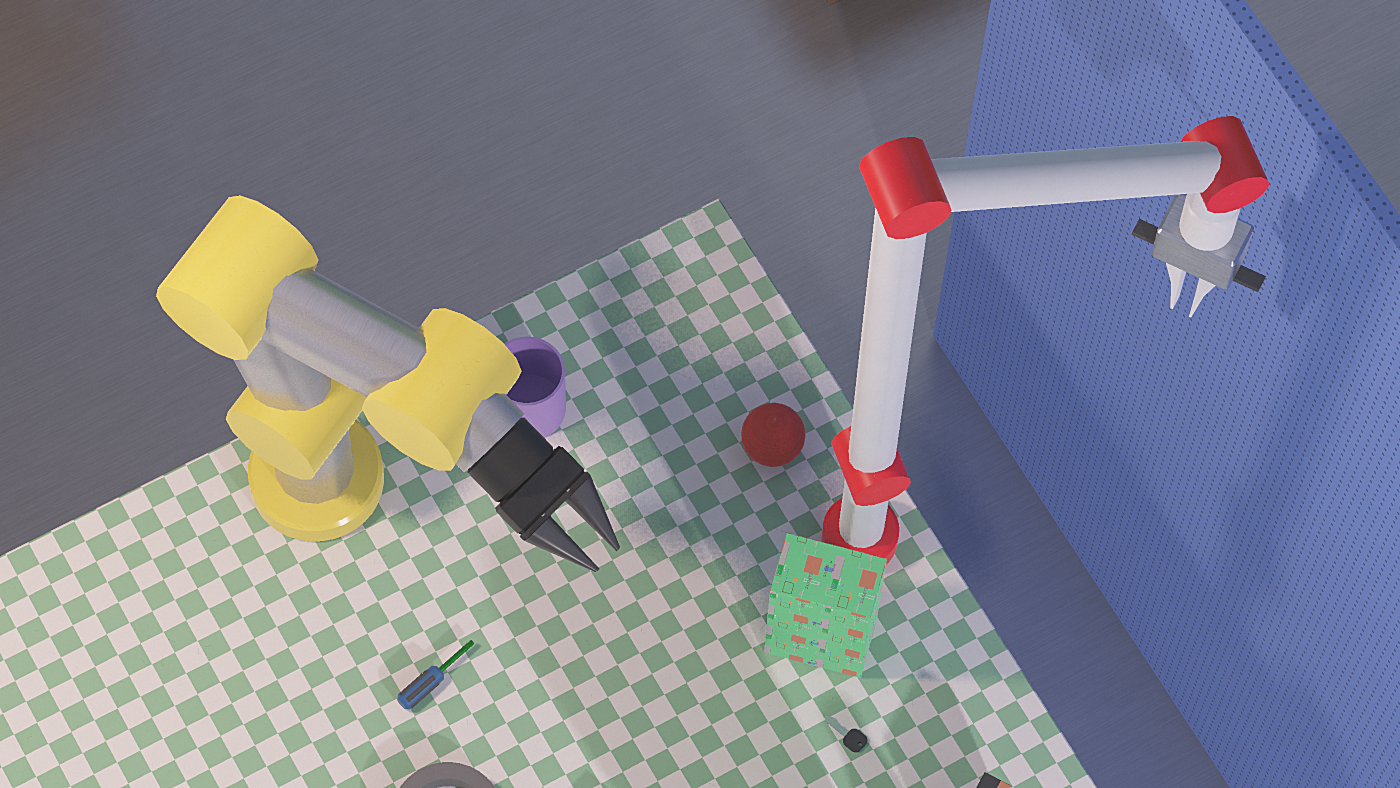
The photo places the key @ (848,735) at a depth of 3.84 m.
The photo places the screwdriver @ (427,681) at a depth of 3.84 m.
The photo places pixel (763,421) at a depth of 3.92 m.
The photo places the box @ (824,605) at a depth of 3.73 m.
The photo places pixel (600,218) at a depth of 4.86 m.
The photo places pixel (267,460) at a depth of 3.79 m.
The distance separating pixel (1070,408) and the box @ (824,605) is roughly 0.81 m.
